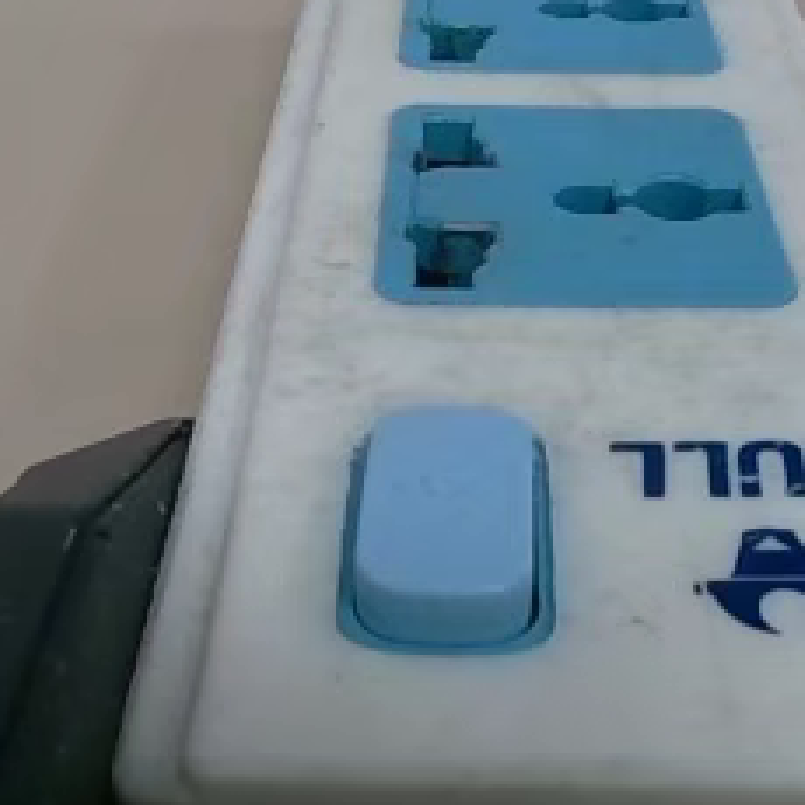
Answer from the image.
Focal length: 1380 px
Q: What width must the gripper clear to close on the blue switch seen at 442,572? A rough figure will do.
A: Just about 0.01 m.
